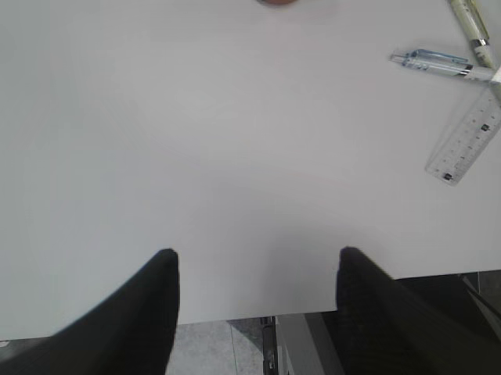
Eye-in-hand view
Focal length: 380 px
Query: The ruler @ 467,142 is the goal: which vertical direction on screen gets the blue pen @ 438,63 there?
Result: down
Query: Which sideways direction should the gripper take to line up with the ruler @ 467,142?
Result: right
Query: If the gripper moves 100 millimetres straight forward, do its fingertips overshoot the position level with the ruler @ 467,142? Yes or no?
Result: no
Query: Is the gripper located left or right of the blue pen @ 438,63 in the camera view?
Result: left
